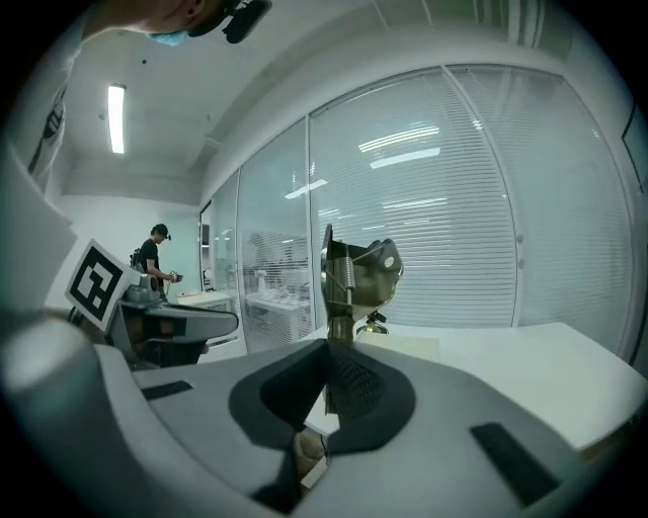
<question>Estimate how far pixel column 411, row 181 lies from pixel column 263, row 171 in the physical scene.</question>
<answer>1.30 meters</answer>
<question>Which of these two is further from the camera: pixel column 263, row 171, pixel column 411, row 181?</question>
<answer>pixel column 263, row 171</answer>
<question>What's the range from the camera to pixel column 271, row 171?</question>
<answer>1.22 meters</answer>
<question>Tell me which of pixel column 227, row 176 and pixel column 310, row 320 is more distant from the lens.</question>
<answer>pixel column 227, row 176</answer>
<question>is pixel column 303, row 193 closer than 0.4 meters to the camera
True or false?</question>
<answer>false</answer>
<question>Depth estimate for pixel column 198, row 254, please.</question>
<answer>2.56 meters</answer>
